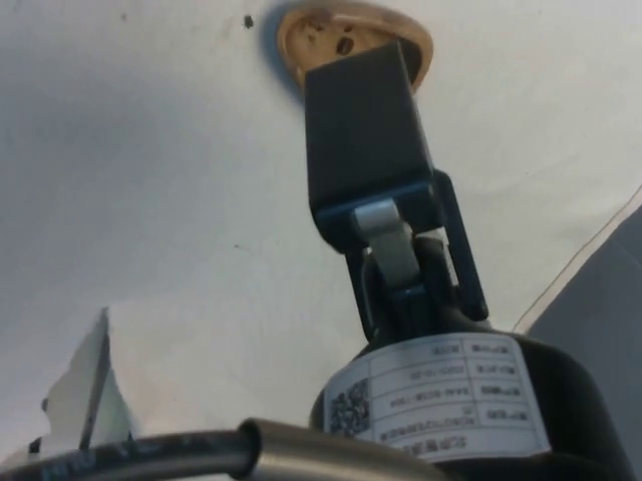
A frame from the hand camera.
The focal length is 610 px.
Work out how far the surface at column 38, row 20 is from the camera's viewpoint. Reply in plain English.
About 30.6 cm.
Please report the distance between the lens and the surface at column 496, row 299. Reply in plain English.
It's 59.3 cm away.
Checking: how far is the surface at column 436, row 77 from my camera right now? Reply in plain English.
Close to 40.2 cm.
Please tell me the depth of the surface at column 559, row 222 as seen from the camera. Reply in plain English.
54.4 cm.
